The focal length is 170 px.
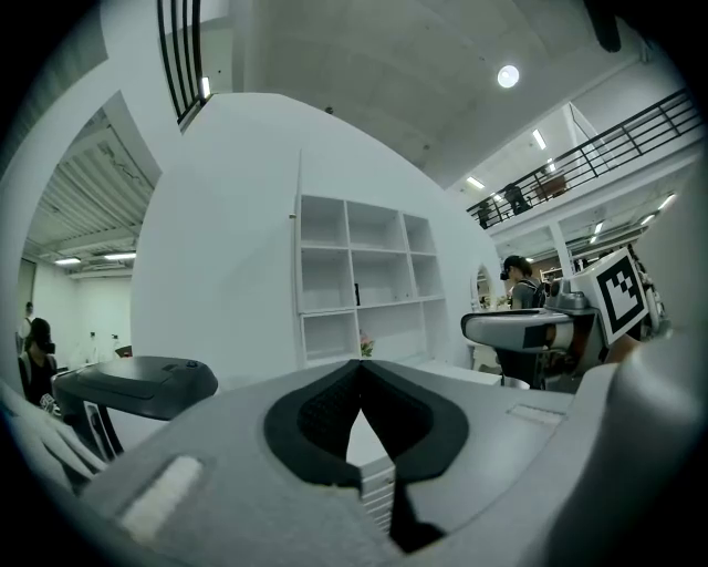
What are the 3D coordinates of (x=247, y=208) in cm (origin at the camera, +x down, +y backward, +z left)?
(-47.8, -93.6, 70.6)

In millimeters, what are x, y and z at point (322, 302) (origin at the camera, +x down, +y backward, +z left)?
(130, -998, 197)

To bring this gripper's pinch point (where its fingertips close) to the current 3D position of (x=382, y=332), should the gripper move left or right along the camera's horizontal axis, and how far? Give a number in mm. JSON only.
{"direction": "right", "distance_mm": 183}

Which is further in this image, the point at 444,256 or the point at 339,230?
the point at 444,256

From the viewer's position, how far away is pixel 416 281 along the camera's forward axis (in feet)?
4.267

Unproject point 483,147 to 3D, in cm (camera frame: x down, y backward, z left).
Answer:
(-359.4, -308.0, -346.7)

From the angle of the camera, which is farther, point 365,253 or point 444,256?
point 444,256

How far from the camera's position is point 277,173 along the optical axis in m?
1.053

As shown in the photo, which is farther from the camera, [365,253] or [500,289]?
[500,289]

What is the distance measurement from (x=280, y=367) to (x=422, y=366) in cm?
98.2

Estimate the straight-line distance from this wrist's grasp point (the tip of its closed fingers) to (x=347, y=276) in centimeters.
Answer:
79.3

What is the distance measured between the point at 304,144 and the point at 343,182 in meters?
0.524

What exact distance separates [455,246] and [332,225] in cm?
132.4

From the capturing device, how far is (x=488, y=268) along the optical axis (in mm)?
1817

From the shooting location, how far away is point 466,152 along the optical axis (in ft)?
11.116

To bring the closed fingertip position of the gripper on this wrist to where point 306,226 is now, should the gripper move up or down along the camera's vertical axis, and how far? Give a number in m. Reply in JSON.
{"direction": "up", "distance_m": 0.418}

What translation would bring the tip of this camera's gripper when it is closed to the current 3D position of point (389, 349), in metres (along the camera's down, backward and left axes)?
(0.431, -1.016, -0.242)

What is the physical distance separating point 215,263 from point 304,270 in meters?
0.548

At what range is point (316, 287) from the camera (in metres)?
1.003

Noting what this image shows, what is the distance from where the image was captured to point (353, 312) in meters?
0.831

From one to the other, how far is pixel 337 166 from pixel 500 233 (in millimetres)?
3684

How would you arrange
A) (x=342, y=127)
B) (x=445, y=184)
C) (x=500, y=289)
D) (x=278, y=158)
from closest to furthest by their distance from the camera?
(x=278, y=158), (x=342, y=127), (x=500, y=289), (x=445, y=184)

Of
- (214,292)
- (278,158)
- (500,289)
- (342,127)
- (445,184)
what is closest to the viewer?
(214,292)

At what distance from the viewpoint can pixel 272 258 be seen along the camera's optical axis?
3.118ft

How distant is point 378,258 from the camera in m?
1.102

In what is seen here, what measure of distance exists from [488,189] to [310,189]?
5654 millimetres

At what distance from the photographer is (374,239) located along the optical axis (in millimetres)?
1245
